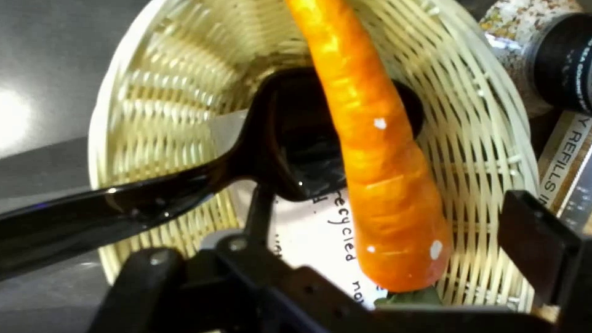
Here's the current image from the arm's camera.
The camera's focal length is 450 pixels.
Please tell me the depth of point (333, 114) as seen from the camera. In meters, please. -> around 0.162 m
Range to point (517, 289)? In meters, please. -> around 0.195 m
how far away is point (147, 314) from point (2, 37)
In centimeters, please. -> around 14.8 cm
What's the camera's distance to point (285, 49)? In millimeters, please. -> around 192 mm
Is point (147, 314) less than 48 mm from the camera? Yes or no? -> no
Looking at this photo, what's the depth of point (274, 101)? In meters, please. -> around 0.184 m
